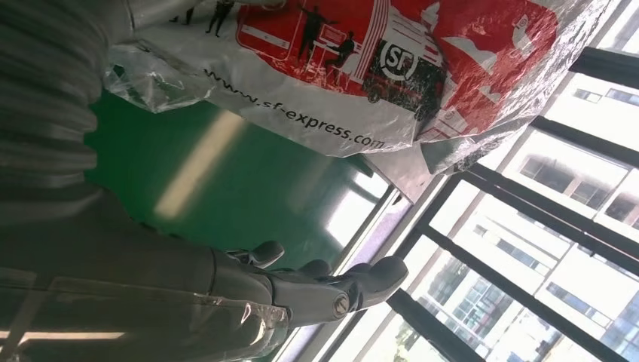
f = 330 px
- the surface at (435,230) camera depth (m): 2.59
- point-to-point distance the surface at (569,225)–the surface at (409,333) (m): 1.33
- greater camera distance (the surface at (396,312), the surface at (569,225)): surface at (396,312)
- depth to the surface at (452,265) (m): 2.45
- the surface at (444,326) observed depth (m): 2.31
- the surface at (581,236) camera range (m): 2.11
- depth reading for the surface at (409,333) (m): 2.42
